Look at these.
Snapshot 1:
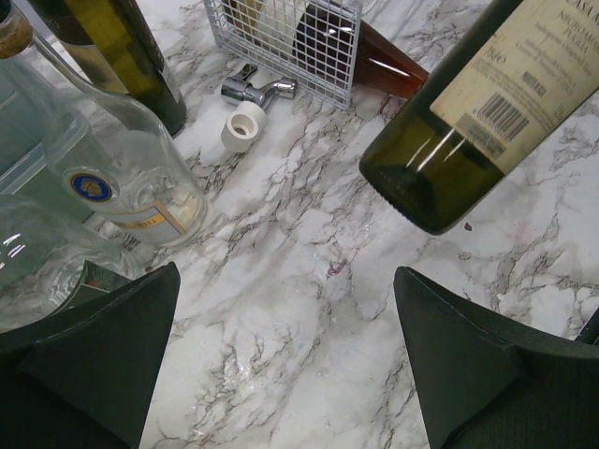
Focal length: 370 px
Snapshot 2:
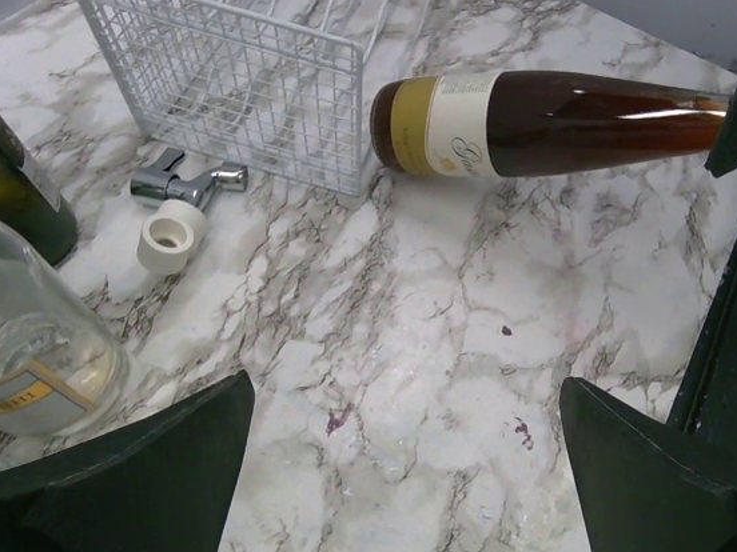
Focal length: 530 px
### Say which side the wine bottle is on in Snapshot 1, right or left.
right

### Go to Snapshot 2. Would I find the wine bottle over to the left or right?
right

